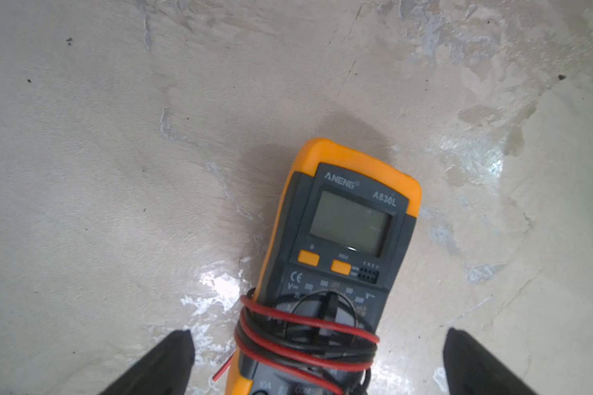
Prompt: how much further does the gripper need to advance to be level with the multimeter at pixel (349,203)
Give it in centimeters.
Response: 5.3cm forward.

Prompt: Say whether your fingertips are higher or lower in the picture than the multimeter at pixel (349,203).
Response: In the picture, the fingertips appear lower than the multimeter at pixel (349,203).

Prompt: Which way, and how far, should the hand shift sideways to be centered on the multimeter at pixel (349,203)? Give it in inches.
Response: Something like 0.6in right.

